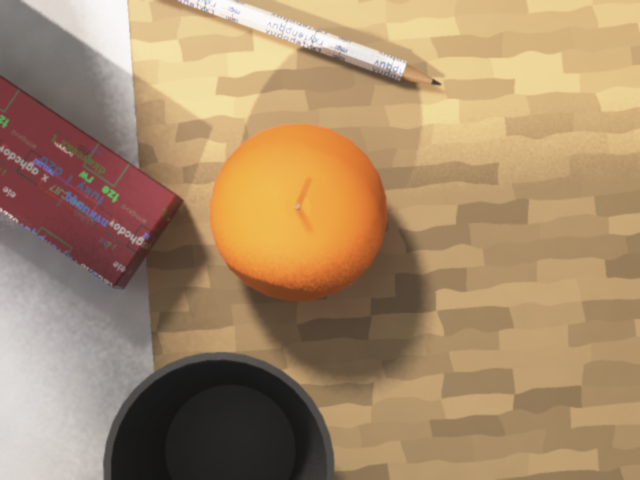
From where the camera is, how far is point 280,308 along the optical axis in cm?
71.3

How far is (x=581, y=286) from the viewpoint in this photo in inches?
28.09

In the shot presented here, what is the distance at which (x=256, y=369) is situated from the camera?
25.04 inches

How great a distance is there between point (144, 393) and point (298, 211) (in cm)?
9.5

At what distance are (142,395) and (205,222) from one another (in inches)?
4.34

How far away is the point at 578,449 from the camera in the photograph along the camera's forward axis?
710 millimetres

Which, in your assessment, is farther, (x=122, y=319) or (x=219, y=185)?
(x=122, y=319)

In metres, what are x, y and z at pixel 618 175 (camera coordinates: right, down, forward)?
(0.134, -0.029, 0.716)

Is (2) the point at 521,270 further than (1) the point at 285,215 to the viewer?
Yes

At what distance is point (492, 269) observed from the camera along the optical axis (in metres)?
0.71

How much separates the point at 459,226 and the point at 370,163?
6.4 cm

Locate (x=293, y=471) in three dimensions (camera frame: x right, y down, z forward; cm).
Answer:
(-1.2, 10.2, 70.1)

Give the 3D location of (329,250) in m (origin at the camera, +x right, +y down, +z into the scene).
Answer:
(0.004, 0.004, 0.650)

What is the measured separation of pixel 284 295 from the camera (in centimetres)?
66.7

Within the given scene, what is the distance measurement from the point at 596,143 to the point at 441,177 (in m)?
0.07

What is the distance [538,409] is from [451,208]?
9.8 cm

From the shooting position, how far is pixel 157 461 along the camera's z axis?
27.23 inches

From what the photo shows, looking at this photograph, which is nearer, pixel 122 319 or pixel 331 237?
pixel 331 237

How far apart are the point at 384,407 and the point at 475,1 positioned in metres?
0.19

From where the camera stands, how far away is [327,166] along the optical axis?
25.62 inches

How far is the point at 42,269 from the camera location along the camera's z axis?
0.71 meters
